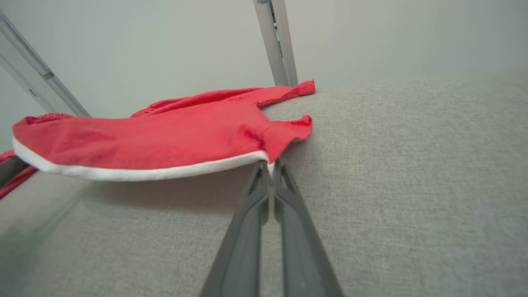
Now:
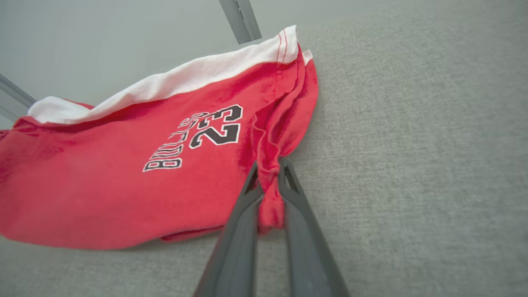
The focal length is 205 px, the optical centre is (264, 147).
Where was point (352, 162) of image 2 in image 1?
[406, 234]
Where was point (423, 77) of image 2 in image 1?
[471, 160]
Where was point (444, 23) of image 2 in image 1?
[487, 109]
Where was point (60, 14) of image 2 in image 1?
[124, 38]
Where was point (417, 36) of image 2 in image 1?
[462, 118]
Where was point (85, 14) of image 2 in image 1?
[146, 41]
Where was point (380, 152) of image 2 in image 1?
[433, 228]
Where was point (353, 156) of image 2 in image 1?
[406, 227]
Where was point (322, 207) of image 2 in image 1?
[376, 274]
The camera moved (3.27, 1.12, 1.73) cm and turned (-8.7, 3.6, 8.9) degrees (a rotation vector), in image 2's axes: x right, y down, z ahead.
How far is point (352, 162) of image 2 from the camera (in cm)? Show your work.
Match in image 1: (406, 234)
Lens distortion: small
Corrected for the turn = (406, 234) rotated by (8.7, -3.6, -8.9) degrees = (391, 177)
Parallax in x = 391 - 352 = 39 px
Pixels from centre = 391 - 264 = 127 px
Depth = (focal length · move right - pixels from centre · move ahead) / parallax = (205 · 3.27 - 127 · 1.73) / 39 = (670.35 - 219.71) / 39 = 450.64 / 39 = 11.6 cm
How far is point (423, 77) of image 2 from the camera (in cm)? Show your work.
Match in image 1: (471, 160)
Lens distortion: too large to triangulate
Estimated depth ≈ 13.3 cm
